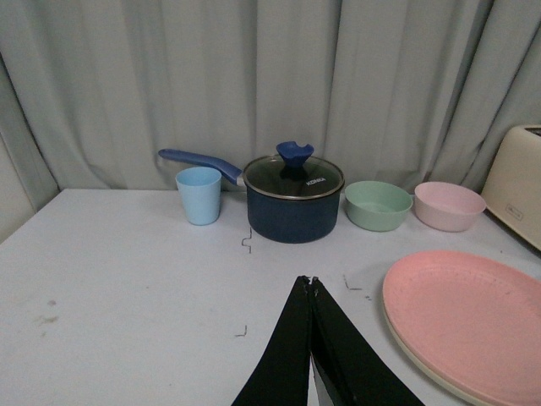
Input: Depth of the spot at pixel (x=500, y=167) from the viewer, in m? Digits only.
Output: 0.604
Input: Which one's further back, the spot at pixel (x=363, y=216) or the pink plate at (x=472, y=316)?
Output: spot at pixel (x=363, y=216)
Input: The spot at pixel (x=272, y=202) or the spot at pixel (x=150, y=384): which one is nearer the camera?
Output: spot at pixel (x=150, y=384)
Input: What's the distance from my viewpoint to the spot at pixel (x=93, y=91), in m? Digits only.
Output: 0.562
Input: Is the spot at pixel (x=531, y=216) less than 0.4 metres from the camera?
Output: Nope
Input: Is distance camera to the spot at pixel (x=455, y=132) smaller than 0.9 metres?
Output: Yep
